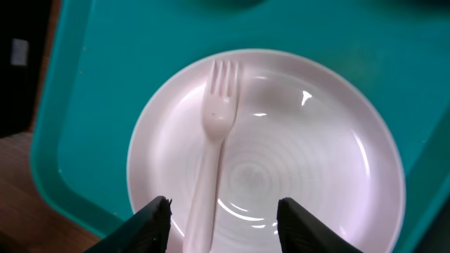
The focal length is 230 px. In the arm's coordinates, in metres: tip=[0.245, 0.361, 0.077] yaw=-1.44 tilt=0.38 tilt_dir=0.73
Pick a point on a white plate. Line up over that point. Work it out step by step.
White plate: pixel (310, 148)
Where the gripper would land: (246, 161)
Gap right in the image ≈ 0.044 m
Gap up in the image ≈ 0.012 m
Image right, in the arm's axes = (cos(yaw), sin(yaw)) = (cos(-1.44), sin(-1.44)) = (0.130, -0.991)
Image up, in the arm's axes = (-sin(yaw), cos(yaw)) = (0.991, 0.130)
Move = gap right × image right + gap up × image up = 0.044 × (0.130, -0.991) + 0.012 × (0.991, 0.130) = (0.018, -0.042) m
Target = tip + move = (0.245, 0.361) + (0.018, -0.042) = (0.263, 0.319) m
Length of the move = √(0.018² + (-0.042)²) = 0.046 m
Already lined up (within 0.02 m)? 0.046 ≥ 0.02, so no
